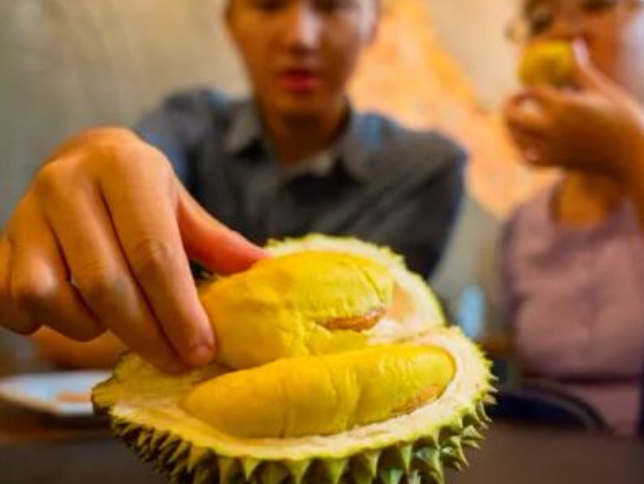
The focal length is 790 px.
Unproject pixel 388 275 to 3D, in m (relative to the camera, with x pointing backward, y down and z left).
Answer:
(-0.42, 0.02, -0.04)

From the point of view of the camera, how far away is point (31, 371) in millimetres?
720

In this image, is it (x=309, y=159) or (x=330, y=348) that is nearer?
(x=330, y=348)

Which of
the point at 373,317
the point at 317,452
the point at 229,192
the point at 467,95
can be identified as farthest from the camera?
the point at 467,95

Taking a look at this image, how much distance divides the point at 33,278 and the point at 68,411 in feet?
0.93

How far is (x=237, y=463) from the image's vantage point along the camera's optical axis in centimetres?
33

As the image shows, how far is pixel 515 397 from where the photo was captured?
30.8 inches

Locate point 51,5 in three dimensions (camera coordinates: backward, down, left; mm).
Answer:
(-738, -216, 248)

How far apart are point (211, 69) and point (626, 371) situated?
0.57 m

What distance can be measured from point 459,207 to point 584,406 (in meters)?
0.28

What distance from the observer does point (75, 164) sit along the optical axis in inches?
16.0

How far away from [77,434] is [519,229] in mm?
646

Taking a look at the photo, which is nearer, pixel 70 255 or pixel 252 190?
pixel 70 255

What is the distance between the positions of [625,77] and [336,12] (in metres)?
0.35

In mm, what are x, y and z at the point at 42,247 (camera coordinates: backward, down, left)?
(-386, 3, 134)

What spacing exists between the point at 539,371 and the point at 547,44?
385 millimetres

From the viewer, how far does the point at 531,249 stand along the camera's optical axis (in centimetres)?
101

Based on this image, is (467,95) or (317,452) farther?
(467,95)

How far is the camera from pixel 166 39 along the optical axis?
0.85m

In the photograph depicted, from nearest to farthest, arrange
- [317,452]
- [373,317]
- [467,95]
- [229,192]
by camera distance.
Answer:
[317,452] → [373,317] → [229,192] → [467,95]

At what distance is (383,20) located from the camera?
1.04 meters

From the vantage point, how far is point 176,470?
0.36 meters

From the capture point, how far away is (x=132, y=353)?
41cm
